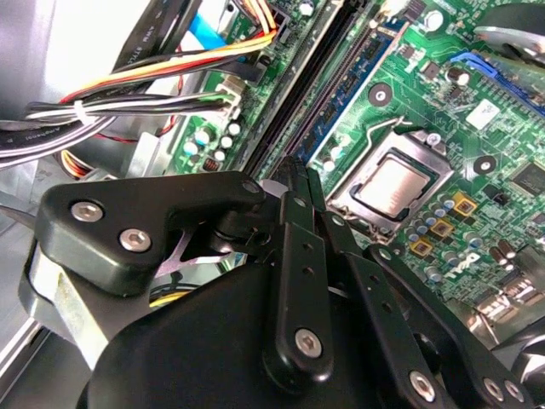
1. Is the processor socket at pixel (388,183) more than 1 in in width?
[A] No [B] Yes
[B]
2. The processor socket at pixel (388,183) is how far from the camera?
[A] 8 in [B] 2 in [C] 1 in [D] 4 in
[A]
